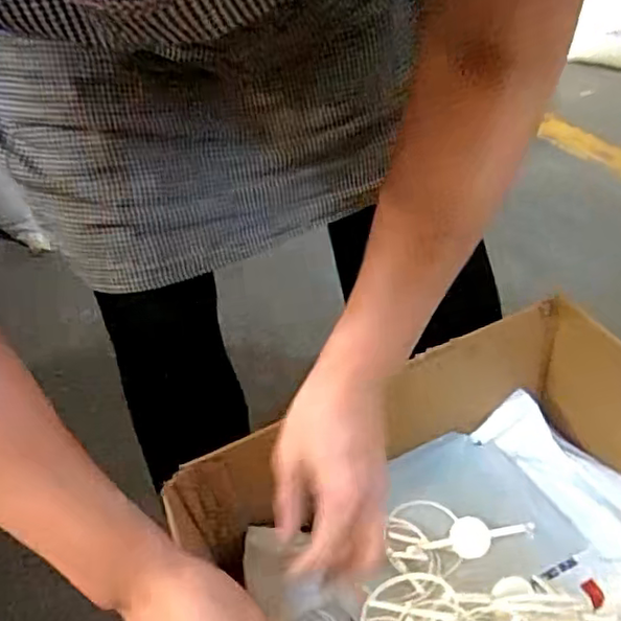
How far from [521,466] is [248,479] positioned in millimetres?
317

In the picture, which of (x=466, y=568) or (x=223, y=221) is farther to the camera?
(x=466, y=568)

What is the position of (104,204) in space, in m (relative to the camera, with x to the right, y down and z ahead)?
(-0.170, -0.088, 0.532)

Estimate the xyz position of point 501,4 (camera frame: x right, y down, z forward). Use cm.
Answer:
(9.7, -15.5, 32.7)

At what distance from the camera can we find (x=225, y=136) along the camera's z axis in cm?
54.6

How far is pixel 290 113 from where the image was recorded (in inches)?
21.71

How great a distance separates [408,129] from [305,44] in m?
0.194

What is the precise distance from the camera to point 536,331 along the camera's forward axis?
2.368ft

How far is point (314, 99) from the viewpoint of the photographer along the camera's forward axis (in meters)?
0.550

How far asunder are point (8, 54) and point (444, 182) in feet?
1.135

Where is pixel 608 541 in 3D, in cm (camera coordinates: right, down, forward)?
(31.4, 24.2, 67.7)

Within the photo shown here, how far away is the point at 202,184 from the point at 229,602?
33.3cm

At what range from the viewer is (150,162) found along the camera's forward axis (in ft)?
1.746

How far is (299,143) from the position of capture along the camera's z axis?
0.559 metres

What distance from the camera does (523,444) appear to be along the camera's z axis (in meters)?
0.748

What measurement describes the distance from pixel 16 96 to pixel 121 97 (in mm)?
79

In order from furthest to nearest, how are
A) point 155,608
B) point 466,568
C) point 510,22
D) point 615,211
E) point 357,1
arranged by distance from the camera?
point 615,211
point 466,568
point 357,1
point 155,608
point 510,22

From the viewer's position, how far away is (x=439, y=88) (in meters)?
0.367

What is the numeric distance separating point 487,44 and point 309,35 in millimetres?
232

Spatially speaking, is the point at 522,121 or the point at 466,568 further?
the point at 466,568

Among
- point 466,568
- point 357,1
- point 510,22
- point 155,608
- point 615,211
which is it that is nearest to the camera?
point 510,22

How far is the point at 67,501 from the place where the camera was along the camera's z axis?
367 millimetres

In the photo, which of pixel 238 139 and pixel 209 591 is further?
pixel 238 139
